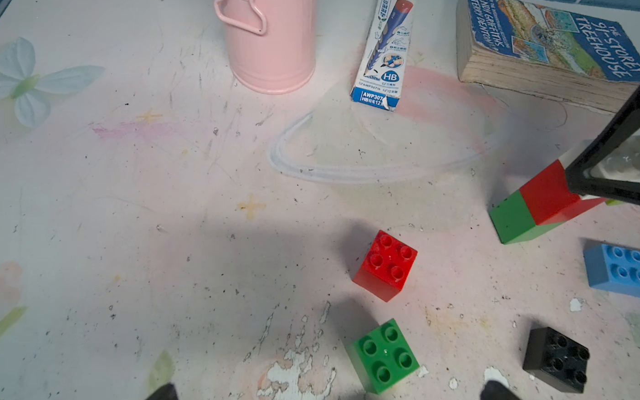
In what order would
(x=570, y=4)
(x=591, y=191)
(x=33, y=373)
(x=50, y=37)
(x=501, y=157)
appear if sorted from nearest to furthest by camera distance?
(x=591, y=191) < (x=33, y=373) < (x=501, y=157) < (x=50, y=37) < (x=570, y=4)

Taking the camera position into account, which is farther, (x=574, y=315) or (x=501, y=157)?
(x=501, y=157)

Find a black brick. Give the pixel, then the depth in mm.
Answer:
(557, 358), 209 mm

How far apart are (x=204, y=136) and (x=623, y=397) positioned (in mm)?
405

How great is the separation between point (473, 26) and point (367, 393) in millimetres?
361

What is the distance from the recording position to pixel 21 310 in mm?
231

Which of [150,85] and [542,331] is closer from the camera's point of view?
[542,331]

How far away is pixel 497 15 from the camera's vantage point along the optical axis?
36.5cm

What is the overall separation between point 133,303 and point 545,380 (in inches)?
12.29

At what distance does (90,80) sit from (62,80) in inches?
1.04

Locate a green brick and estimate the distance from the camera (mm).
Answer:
[383,356], 190 mm

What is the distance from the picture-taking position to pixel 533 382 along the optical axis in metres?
0.22

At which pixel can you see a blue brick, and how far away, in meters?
(634,271), 0.242 meters

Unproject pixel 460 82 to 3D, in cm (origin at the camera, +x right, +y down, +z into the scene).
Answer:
(16.3, -12.6, 35.4)

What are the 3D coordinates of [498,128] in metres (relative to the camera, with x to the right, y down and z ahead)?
(0.193, -0.072, 0.328)

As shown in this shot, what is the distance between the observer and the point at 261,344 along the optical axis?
22.6cm

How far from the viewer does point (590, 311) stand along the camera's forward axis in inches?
9.76

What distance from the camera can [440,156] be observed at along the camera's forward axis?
12.12 inches

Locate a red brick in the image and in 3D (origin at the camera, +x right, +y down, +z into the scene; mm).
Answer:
(385,265), at (47, 45, 216)

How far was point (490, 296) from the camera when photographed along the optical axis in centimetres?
24.9

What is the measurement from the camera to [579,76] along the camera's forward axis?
1.048 feet
